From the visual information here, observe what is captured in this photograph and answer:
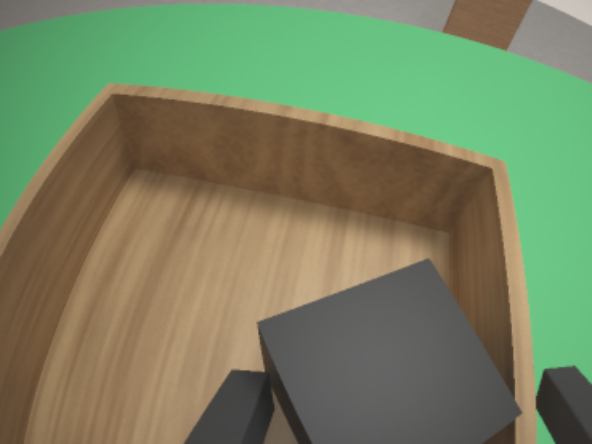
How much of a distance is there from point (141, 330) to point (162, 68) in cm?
15.5

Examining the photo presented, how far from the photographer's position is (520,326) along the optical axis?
7.6 centimetres

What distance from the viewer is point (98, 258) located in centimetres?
12.3

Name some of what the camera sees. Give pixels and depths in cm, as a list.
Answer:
- tray (177, 306): 11.5 cm
- cube (384, 385): 6.4 cm

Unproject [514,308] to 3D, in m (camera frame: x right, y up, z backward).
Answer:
(0.053, -0.021, -0.079)

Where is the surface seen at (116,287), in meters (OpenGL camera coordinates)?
(-0.062, -0.021, -0.118)

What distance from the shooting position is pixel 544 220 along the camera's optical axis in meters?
0.152

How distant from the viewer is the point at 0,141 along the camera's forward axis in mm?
163

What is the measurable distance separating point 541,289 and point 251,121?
13.0cm

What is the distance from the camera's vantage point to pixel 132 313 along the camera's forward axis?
11.3 cm

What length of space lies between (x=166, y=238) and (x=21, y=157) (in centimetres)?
10.6

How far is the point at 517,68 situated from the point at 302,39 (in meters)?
0.173

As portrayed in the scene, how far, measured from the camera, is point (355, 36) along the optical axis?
9.36 inches

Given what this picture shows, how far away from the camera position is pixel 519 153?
18.0cm

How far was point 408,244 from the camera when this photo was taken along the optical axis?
0.440ft
